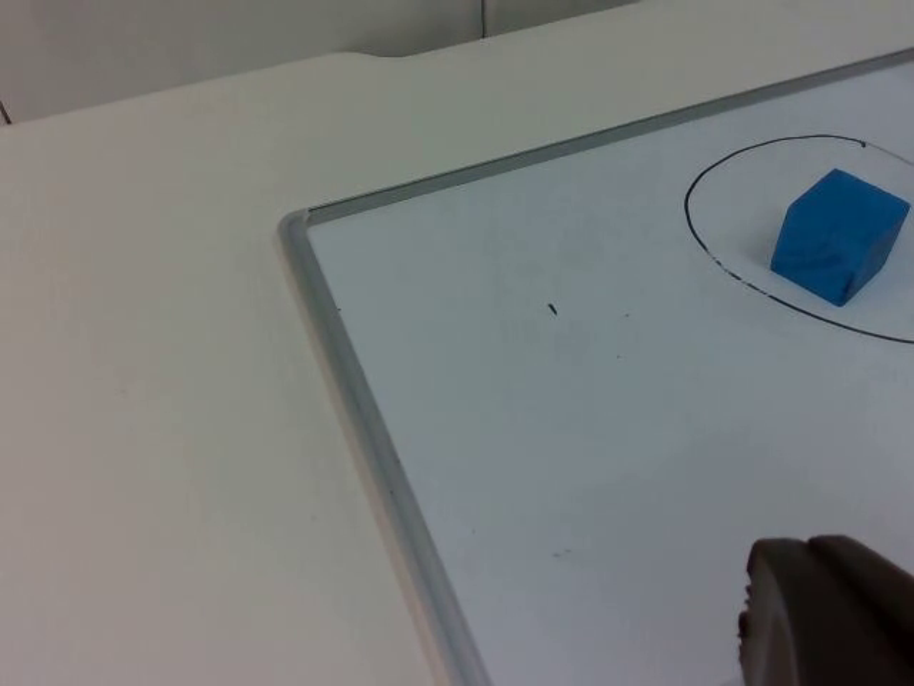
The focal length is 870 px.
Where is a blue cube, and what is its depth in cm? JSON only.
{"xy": [839, 232], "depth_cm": 49.6}
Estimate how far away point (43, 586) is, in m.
0.415
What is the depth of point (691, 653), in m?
0.386
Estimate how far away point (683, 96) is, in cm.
68.0
